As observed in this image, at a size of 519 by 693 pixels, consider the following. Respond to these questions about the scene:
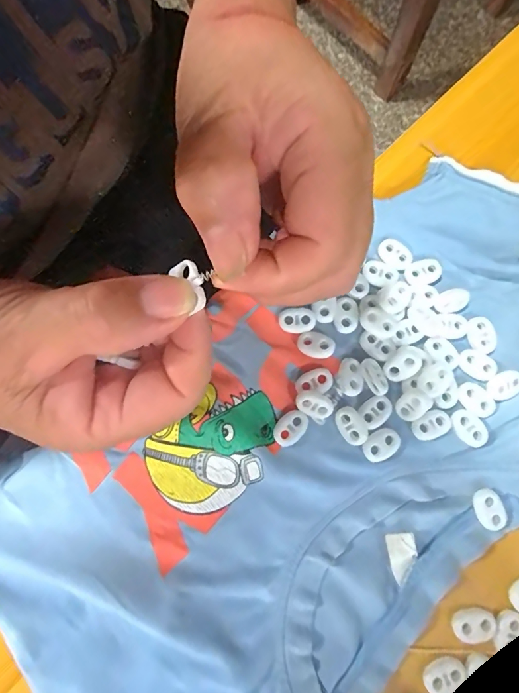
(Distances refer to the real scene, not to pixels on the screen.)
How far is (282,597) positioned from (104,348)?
0.172 meters

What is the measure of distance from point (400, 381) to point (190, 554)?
15.4cm

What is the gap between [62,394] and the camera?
12.9 cm

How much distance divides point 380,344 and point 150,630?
0.653 ft

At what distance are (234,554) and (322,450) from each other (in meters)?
0.075

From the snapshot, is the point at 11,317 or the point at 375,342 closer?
the point at 11,317

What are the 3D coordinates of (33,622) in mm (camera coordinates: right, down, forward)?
(-117, 143, 200)

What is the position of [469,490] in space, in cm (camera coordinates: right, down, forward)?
(11.8, 8.1, 21.8)

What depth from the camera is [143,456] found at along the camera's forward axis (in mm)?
221

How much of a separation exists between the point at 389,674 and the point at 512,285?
0.751 feet

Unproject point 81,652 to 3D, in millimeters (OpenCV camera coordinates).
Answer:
(-93, 160, 202)

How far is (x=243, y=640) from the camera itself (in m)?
0.202

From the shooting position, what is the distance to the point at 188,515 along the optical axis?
218 millimetres

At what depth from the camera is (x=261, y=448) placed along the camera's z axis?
0.715 ft

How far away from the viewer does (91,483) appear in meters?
0.219

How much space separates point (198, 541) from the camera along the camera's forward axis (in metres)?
0.215

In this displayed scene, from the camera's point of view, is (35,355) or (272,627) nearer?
(35,355)

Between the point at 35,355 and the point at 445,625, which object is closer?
the point at 35,355

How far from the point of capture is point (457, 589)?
0.691 ft

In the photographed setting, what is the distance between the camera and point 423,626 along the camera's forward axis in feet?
0.676

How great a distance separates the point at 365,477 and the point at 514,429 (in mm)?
91
